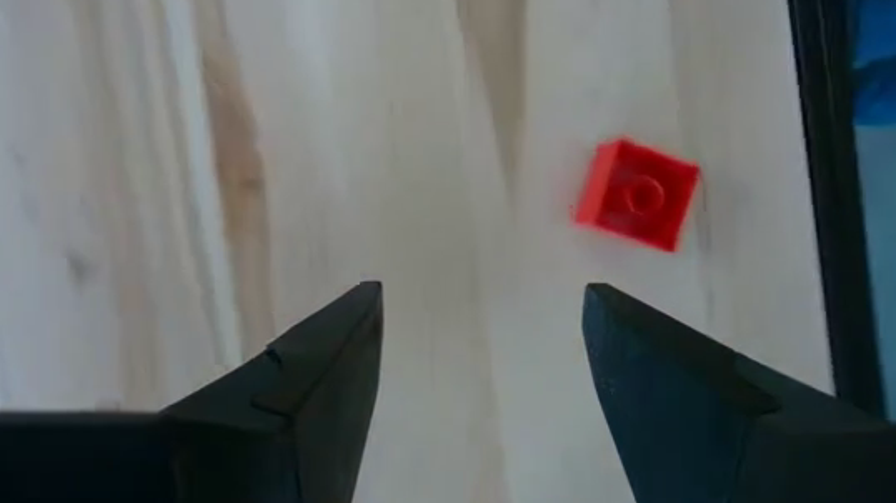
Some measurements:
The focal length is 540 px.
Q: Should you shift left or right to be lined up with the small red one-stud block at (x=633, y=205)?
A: right
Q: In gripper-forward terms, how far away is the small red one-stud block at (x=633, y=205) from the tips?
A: around 7.8 cm
